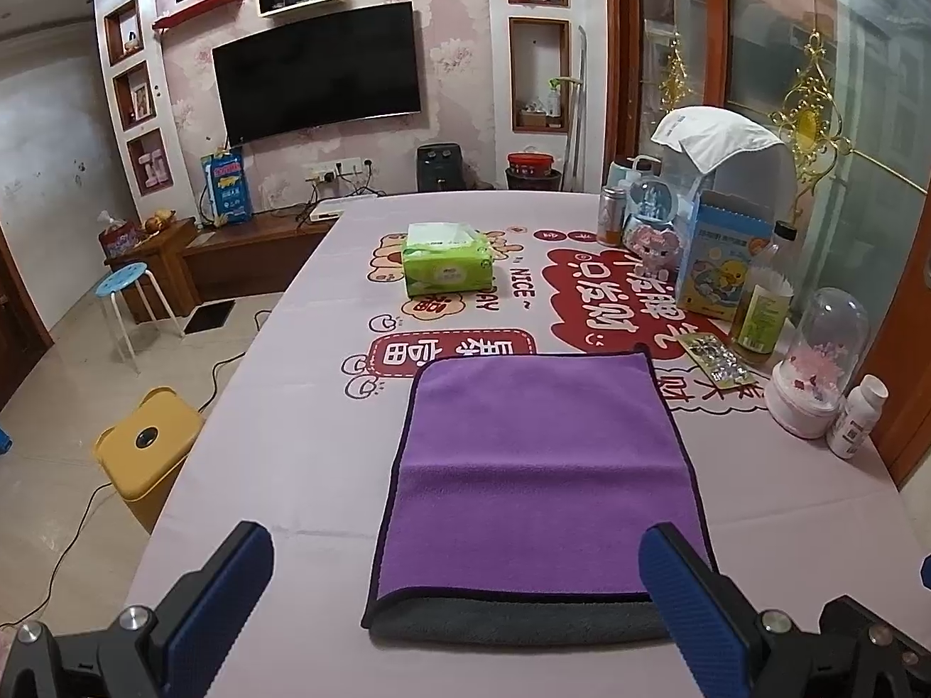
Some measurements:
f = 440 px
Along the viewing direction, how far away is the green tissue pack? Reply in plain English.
The green tissue pack sits 0.621 m from the camera.
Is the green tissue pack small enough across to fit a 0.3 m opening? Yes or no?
yes
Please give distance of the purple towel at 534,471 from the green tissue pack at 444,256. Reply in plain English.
The distance of the purple towel at 534,471 from the green tissue pack at 444,256 is about 0.369 m.
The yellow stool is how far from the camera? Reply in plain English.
The distance from the camera to the yellow stool is 0.855 m.
